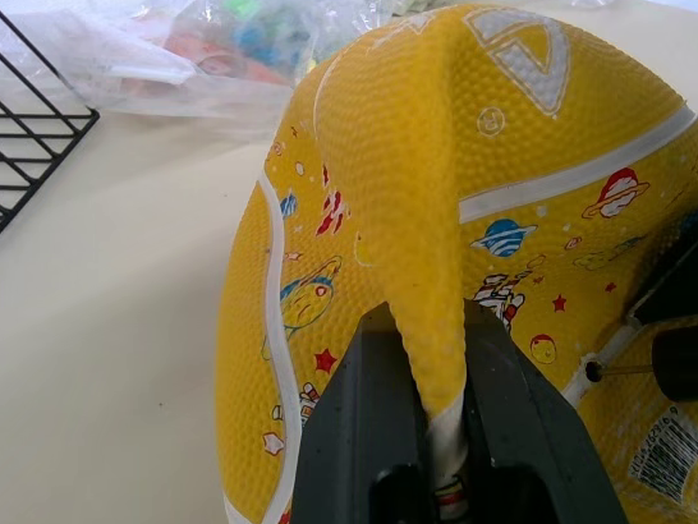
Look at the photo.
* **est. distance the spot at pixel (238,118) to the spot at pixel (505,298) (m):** 0.299
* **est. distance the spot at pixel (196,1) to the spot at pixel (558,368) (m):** 0.460
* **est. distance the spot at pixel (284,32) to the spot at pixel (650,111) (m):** 0.374
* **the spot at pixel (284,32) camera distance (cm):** 42.5
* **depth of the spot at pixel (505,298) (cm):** 11.6
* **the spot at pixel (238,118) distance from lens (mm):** 368
